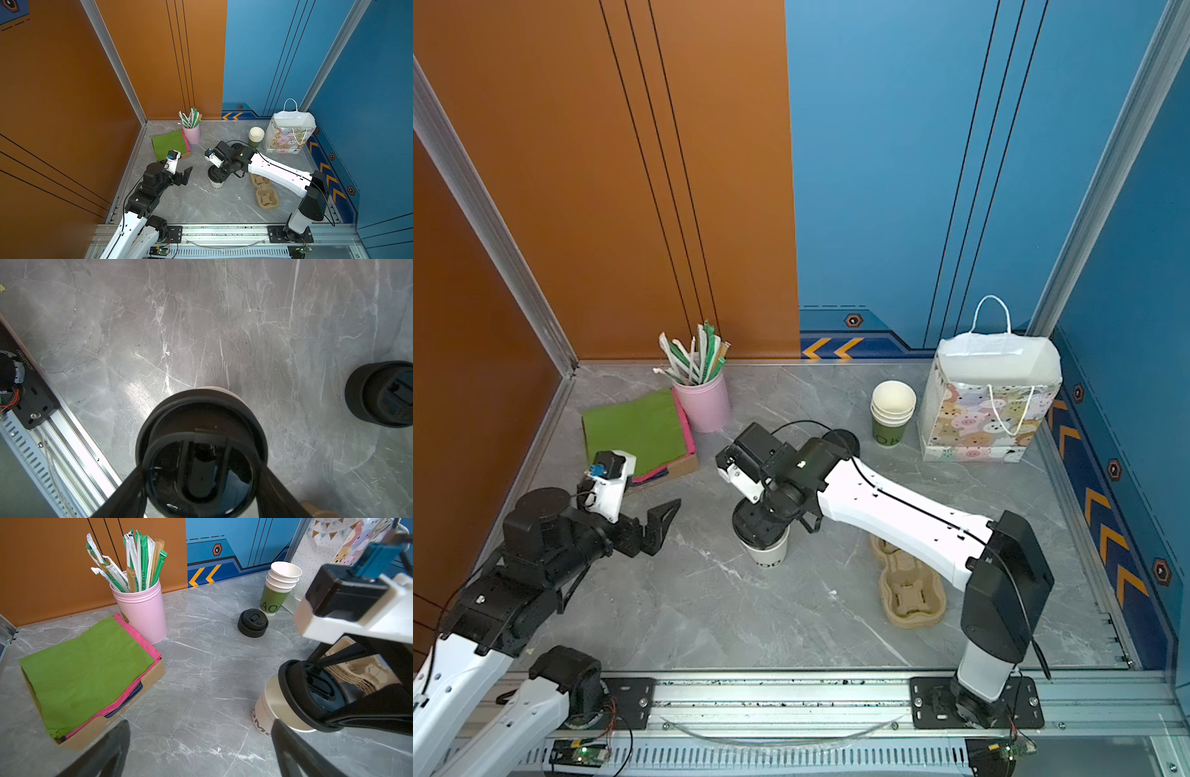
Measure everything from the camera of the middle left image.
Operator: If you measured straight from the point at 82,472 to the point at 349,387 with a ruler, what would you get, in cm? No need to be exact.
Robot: From the point at 82,472 to the point at 349,387 it is 48 centimeters.
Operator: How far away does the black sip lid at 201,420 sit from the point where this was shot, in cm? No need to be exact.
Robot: The black sip lid at 201,420 lies at roughly 8 centimeters from the camera.
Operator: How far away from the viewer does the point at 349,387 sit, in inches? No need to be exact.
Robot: From where the picture was taken, the point at 349,387 is about 9 inches away.
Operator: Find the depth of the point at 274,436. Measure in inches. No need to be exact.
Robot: The camera sees the point at 274,436 at a depth of 10 inches.
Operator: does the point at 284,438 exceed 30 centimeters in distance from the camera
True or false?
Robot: False
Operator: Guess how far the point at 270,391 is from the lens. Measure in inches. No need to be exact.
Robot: The distance between the lens and the point at 270,391 is 10 inches.
